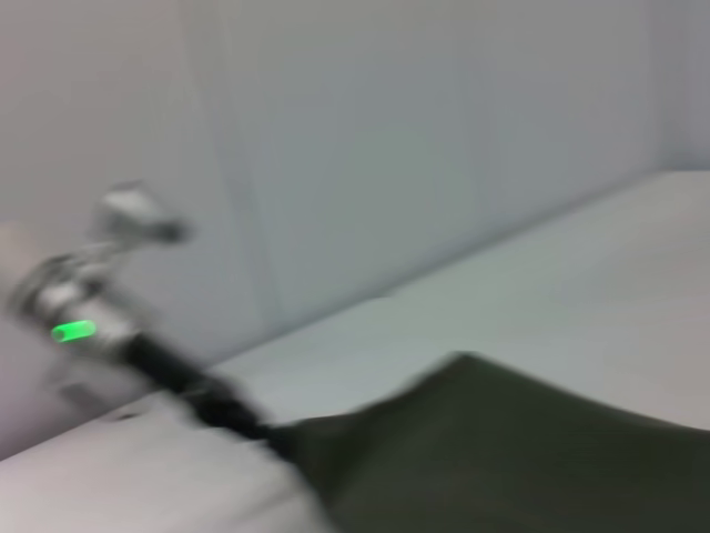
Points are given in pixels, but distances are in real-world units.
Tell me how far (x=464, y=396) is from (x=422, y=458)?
97mm

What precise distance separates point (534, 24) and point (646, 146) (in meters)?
0.320

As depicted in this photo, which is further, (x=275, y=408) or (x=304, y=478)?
(x=275, y=408)

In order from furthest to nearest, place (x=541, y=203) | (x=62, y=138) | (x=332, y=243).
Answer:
1. (x=541, y=203)
2. (x=332, y=243)
3. (x=62, y=138)

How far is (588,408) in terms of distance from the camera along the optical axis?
0.538 metres

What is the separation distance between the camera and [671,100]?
113.7 centimetres

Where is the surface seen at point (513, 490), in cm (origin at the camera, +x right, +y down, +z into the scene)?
(10.5, 15.3, 46.7)

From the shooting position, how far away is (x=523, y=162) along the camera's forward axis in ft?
3.534

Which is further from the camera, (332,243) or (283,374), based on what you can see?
(332,243)

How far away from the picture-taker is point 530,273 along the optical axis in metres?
0.876

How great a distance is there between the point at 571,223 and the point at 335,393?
1.747ft

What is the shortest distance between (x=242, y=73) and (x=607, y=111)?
2.078 ft

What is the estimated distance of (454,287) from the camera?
910mm

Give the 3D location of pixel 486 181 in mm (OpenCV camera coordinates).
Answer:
(196, -137, 1052)

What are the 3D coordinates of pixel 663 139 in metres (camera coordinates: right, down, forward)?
(0.524, -0.225, 1.175)

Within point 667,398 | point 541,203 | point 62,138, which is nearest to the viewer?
point 667,398

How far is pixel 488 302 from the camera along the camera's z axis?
0.817 meters

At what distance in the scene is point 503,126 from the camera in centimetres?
104.6

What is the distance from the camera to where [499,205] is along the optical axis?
42.27 inches

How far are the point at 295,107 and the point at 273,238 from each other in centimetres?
17.4

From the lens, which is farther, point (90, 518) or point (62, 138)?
point (62, 138)

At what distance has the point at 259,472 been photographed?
586 mm

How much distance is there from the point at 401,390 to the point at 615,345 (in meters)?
0.204
